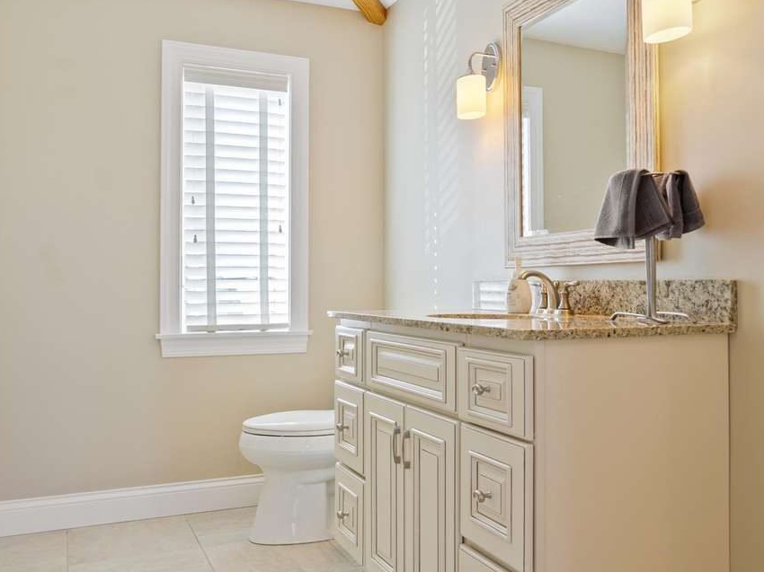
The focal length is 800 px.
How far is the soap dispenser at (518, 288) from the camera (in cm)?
241.8
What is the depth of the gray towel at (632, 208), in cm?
182.3
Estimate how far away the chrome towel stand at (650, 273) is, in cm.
188.6
